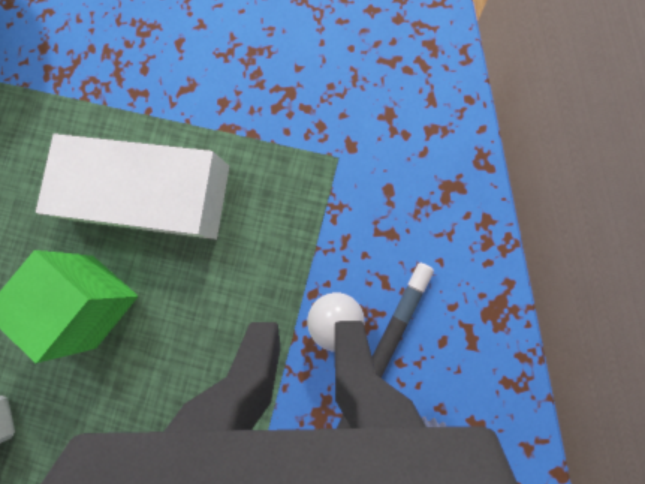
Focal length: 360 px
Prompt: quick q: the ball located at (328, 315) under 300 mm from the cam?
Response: yes

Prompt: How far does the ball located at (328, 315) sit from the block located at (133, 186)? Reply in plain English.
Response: My estimate is 118 mm.

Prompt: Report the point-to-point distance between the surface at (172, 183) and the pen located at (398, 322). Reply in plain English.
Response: Roughly 133 mm.

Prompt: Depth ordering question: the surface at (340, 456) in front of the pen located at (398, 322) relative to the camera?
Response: yes

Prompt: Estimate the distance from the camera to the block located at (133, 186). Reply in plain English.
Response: 185 mm.

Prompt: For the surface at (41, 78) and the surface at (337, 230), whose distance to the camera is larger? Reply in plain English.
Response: The surface at (41, 78) is the farther one.

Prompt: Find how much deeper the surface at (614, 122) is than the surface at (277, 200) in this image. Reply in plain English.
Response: Approximately 259 mm.

